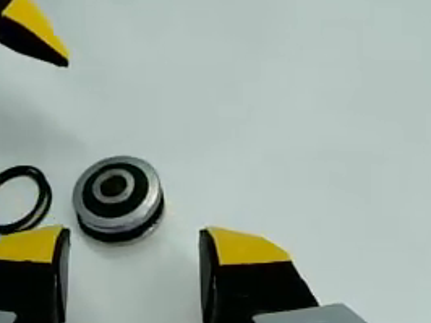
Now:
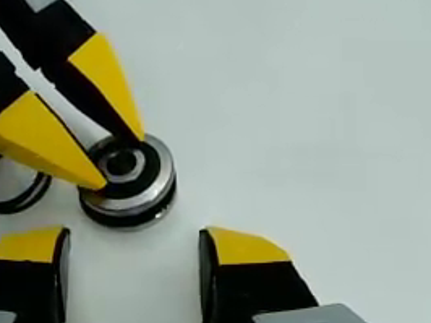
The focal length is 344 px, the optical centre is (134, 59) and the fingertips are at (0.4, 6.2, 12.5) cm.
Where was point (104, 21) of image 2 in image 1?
[93, 44]
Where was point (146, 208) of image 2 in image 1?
[137, 224]
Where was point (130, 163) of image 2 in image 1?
[121, 184]
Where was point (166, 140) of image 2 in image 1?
[153, 161]
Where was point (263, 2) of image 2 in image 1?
[247, 20]
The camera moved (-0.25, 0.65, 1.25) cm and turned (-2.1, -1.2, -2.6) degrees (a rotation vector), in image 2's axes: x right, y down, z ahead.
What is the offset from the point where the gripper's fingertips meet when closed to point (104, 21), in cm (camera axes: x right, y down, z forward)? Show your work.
In image 1: (93, 44)
Lens distortion: too large to triangulate
Estimated depth ≈ 28.6 cm
Right of the camera = (x - centre x) * depth / focal length = (104 - 134) * 28.6 / 344 = -2.5 cm
Down from the camera = (y - centre y) * depth / focal length = (21 - 59) * 28.6 / 344 = -3.2 cm
Offset = (right, down, depth) - fingertips = (-2.5, -3.2, 28.6) - (0.4, 6.2, 12.5) = (-2.9, -9.4, 16.1) cm
If I closed now, would that point be between the fingertips? no
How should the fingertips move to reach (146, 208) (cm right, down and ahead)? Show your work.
In image 1: (137, 224)
Lens distortion: too large to triangulate
Estimated depth ≈ 12.6 cm
Right of the camera ≈ 0.5 cm
Down from the camera ≈ 5.8 cm
Offset = (right, down, depth) - fingertips = (0.5, 5.8, 12.6) - (0.4, 6.2, 12.5) = (0.1, -0.4, 0.1) cm
If I closed now, would that point be between the fingertips? yes
